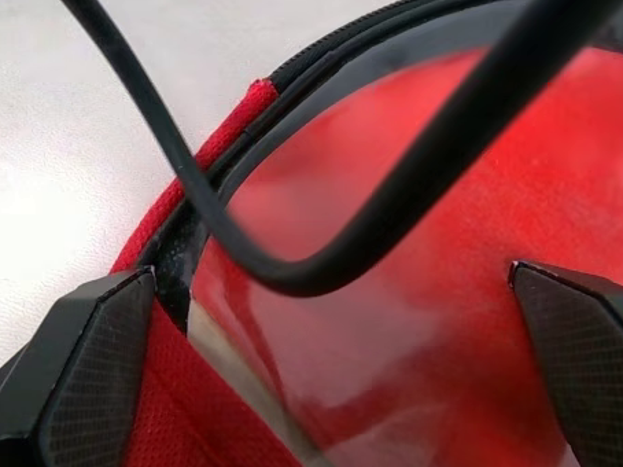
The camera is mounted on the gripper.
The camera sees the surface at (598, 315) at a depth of eight centimetres.
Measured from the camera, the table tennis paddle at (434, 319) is ten centimetres away.
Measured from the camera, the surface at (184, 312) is ten centimetres away.
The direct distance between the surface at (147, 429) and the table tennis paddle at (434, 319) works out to five centimetres.
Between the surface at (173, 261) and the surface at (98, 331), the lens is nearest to the surface at (98, 331).
